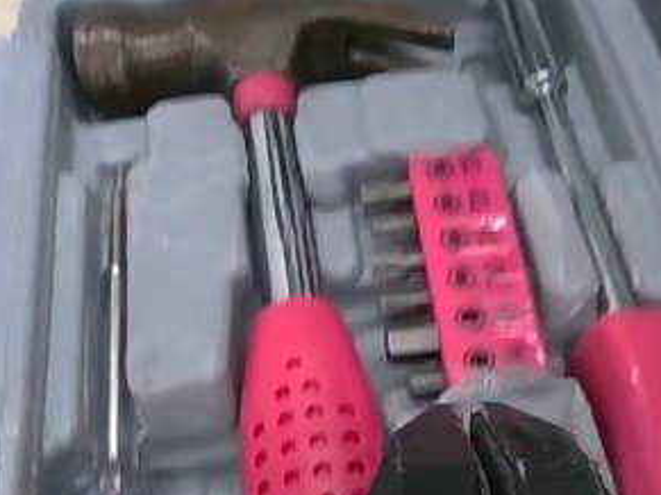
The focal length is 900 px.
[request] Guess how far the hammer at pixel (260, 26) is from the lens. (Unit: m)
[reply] 0.179 meters
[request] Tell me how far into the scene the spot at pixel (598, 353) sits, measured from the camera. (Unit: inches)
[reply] 5.2 inches
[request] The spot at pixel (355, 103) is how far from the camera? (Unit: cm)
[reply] 16.7 centimeters
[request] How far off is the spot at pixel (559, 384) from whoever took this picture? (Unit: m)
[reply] 0.129 meters
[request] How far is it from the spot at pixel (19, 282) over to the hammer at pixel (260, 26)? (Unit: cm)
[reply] 6.9 centimeters
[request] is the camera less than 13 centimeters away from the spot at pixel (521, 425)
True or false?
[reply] True
